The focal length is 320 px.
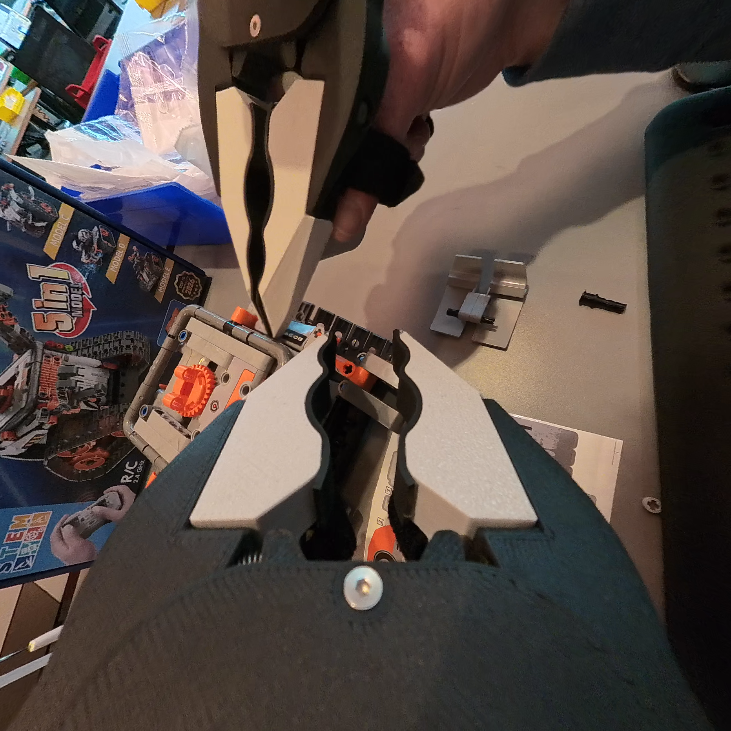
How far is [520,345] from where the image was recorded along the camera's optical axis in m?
0.212

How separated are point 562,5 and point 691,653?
28.2 cm

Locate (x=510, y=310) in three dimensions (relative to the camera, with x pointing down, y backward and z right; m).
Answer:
(-0.038, -0.219, 0.100)

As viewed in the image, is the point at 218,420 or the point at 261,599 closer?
the point at 261,599

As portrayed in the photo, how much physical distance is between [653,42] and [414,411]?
0.654 feet

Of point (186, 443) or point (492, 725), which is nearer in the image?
point (492, 725)

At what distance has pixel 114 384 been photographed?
11.98 inches

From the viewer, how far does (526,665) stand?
4.1 cm

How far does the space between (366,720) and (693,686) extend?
0.197 meters

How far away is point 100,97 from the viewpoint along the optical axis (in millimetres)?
418

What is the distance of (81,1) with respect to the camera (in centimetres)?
267.6

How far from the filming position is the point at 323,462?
0.074 m

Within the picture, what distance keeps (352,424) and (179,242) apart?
0.370m

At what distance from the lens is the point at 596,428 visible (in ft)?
0.600

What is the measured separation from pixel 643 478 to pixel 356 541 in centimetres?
17.7

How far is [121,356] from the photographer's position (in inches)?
12.08

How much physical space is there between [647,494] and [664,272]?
0.403 feet

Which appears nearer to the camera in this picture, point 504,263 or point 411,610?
point 411,610

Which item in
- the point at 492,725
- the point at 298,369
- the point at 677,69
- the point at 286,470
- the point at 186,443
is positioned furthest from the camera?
the point at 677,69

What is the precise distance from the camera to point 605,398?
18.5cm

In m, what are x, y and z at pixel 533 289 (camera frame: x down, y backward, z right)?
(-0.052, -0.218, 0.116)

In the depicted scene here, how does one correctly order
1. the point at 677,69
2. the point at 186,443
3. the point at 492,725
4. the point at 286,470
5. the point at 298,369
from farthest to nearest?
the point at 677,69 → the point at 186,443 → the point at 298,369 → the point at 286,470 → the point at 492,725

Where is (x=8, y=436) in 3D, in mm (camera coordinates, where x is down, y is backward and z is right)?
(56, -249, -282)
